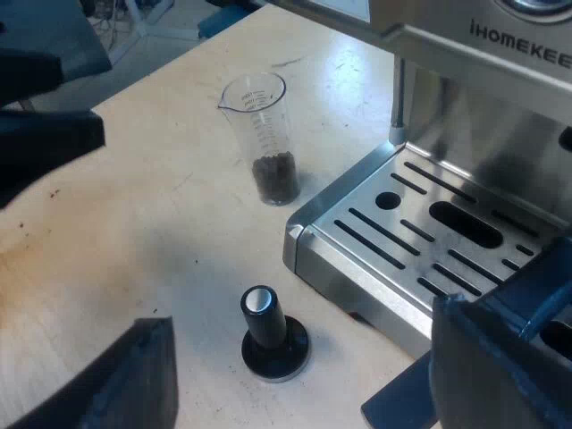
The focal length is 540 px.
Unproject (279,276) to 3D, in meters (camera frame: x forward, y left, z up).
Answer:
(0.450, 0.012, -0.043)

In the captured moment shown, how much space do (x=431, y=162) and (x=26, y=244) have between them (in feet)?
1.243

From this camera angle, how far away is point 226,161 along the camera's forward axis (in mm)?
555

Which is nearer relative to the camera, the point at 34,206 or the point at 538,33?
the point at 538,33

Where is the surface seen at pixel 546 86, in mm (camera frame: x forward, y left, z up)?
(190, -87, 48)

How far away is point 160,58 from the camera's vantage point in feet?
6.649

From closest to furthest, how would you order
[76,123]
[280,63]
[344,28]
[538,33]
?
[538,33] → [344,28] → [76,123] → [280,63]

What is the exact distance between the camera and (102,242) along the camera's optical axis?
1.664 feet

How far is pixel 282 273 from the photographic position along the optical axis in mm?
452

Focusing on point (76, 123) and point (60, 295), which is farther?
point (60, 295)

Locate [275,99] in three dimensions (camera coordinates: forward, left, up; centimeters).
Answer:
(46.0, 1.6, 10.5)

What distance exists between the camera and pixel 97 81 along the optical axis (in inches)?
78.01

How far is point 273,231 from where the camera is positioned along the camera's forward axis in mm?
484

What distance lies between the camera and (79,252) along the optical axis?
0.504 metres

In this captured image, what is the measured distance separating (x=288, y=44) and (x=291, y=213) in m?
0.281

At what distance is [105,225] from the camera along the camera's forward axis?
52.2 cm

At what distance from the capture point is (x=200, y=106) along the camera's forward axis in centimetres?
62.2

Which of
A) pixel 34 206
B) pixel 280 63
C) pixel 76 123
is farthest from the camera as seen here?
pixel 280 63

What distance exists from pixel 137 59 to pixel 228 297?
1819 millimetres

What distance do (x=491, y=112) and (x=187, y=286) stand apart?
0.889 feet

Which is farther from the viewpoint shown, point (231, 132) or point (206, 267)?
point (231, 132)

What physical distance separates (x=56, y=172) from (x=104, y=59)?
71.6 cm

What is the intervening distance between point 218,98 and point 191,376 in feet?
1.113
